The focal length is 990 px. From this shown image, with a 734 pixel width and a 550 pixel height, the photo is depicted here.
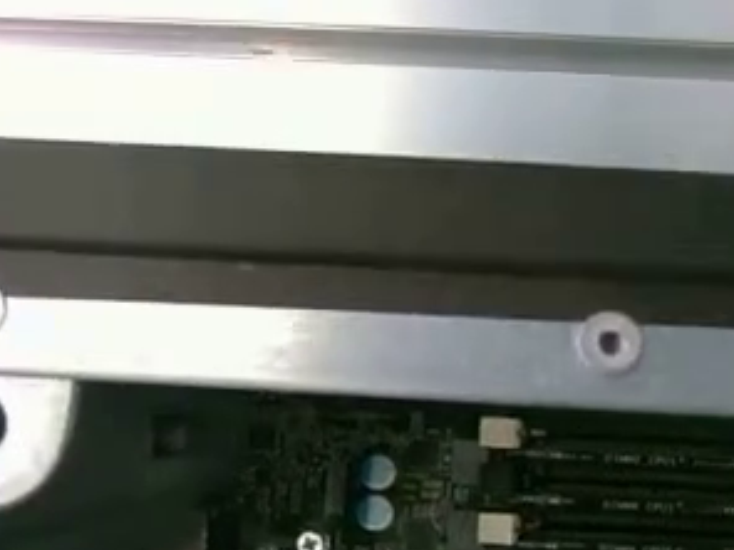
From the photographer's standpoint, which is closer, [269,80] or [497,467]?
[497,467]

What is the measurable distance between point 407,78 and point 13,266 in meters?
0.190

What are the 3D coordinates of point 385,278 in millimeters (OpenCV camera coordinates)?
(2, 0, 77)

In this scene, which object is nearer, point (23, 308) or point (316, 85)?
point (23, 308)

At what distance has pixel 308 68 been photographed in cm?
26.4

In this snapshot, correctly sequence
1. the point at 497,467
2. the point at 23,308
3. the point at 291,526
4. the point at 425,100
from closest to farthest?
the point at 23,308, the point at 497,467, the point at 291,526, the point at 425,100

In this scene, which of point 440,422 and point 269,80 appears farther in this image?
point 269,80

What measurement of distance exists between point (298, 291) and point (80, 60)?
0.696 ft

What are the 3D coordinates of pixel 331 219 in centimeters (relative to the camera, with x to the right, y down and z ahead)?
(-0.3, -0.4, 7.7)

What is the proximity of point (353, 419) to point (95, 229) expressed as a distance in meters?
0.151

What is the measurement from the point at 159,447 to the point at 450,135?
0.140 meters

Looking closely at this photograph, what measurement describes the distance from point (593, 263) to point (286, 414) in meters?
0.160

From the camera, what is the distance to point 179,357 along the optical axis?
79 mm

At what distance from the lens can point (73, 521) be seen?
0.121 m

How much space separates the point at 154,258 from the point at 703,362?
0.142 ft

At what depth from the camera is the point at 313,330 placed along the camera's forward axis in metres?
0.077

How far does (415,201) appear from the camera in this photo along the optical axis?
76 mm

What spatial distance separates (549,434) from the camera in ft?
0.702

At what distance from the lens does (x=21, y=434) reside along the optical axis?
0.268 ft

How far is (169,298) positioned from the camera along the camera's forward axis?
0.079 m

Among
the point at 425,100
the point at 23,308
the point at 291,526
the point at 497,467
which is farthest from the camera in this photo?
the point at 425,100

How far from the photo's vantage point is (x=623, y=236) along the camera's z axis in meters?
0.074

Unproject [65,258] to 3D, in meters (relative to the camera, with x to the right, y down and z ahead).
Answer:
(-0.023, -0.001, 0.081)
